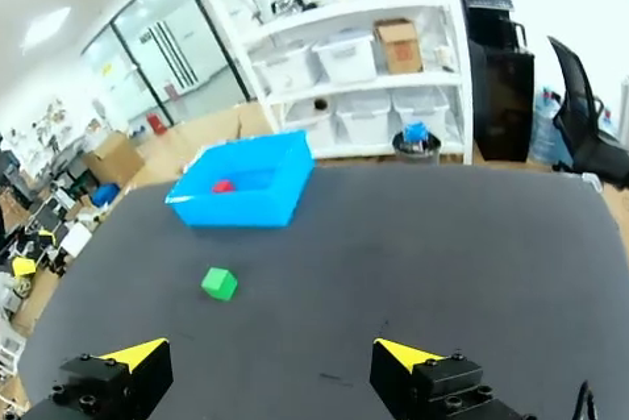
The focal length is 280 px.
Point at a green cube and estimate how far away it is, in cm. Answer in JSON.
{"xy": [221, 285], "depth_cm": 34.4}
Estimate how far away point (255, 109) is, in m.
2.91
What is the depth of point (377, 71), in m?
1.14
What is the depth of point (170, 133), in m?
3.64
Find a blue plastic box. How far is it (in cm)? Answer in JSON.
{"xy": [267, 169], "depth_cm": 53.1}
